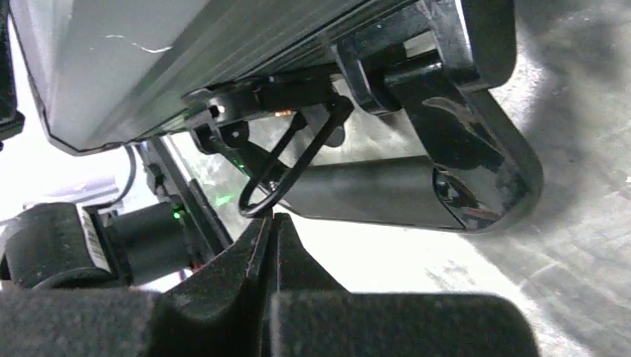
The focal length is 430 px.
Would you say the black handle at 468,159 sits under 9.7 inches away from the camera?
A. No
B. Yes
B
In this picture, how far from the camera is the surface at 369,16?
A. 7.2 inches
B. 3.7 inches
B
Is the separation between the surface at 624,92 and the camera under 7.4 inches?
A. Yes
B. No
A
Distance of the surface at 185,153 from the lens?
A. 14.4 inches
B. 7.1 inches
A
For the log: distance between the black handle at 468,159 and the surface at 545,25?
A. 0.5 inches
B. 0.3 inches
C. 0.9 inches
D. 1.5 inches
D
